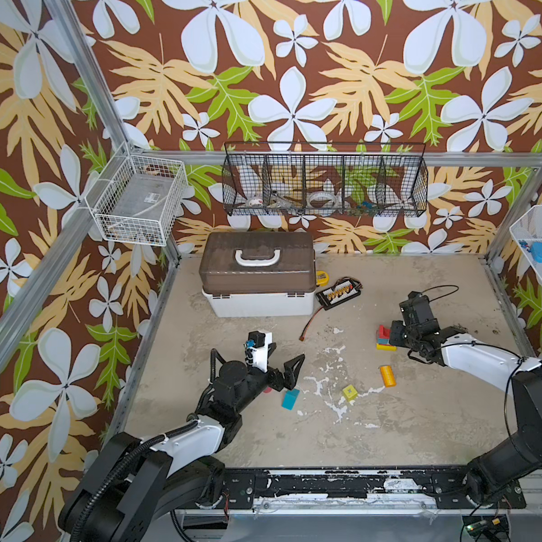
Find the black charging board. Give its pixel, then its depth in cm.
(345, 288), 111.0 cm
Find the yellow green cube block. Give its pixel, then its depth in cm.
(349, 392), 87.6 cm
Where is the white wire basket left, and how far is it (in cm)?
(137, 198), 87.3 cm
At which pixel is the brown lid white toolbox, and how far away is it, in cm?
(261, 275), 89.1 cm
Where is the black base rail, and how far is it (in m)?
(403, 487), 0.764 m
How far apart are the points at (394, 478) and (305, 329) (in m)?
0.459
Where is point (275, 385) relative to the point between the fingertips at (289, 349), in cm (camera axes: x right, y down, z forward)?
-2.5, 6.6, -8.0
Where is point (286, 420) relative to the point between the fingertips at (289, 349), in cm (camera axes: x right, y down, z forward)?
-1.0, 18.8, 2.3
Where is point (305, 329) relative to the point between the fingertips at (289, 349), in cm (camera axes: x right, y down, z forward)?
3.4, -2.8, 18.5
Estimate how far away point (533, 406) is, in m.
0.457
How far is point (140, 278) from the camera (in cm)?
104.4
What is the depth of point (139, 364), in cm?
100.5
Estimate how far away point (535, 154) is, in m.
0.957
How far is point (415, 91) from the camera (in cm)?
82.2
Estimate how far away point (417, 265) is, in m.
1.210
